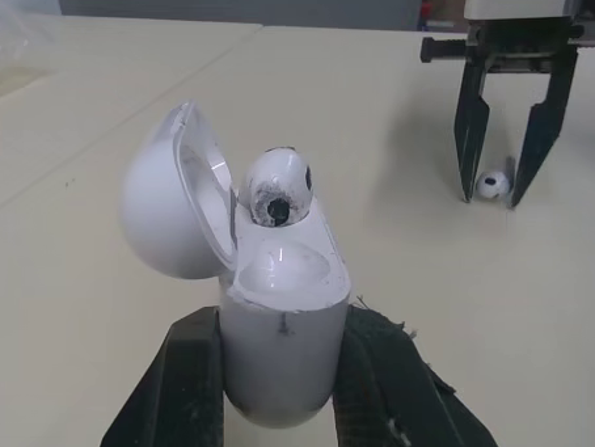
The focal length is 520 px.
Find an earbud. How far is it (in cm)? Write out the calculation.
Pixel: (275, 194)
Edge pixels: (275, 148), (275, 226)
Span in pixels = 226 - 148 = 78 px
Actual span ≈ 1.3 cm
Distance = focal length × actual span / span in pixels = 520 × 1.3 / 78 = 8.7 cm
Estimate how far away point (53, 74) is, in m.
0.493
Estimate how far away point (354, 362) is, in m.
0.076
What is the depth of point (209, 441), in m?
0.063
